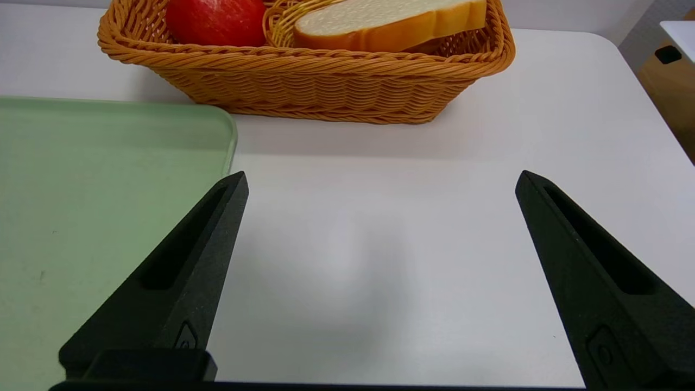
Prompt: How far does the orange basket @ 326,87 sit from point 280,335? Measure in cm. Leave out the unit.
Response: 18.3

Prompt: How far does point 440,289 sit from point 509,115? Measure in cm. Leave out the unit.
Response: 20.5

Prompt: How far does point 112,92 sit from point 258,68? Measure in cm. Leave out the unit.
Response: 19.6

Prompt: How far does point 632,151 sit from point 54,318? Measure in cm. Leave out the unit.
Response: 47.7

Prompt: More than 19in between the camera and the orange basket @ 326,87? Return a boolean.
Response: False

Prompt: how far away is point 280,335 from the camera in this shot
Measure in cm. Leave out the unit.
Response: 21.9

